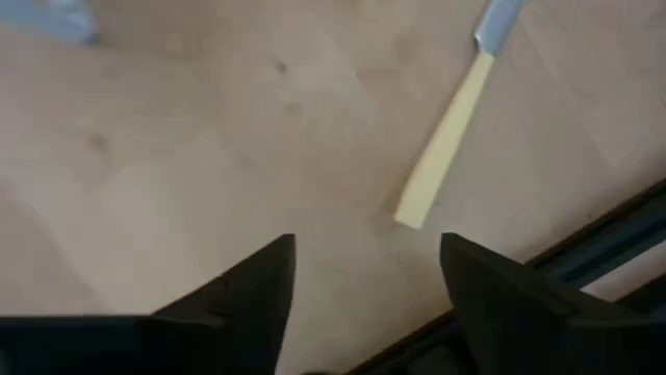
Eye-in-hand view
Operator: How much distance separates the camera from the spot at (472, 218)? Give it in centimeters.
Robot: About 22.3 centimeters.
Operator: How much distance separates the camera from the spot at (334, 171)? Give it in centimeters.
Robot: About 22.5 centimeters.
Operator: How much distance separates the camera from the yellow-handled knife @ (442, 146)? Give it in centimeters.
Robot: About 21.6 centimeters.
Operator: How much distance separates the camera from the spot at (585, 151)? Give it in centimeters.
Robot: About 21.1 centimeters.
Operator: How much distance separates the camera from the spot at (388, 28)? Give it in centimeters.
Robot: About 21.0 centimeters.
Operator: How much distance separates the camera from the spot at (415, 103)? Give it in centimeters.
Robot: About 21.5 centimeters.
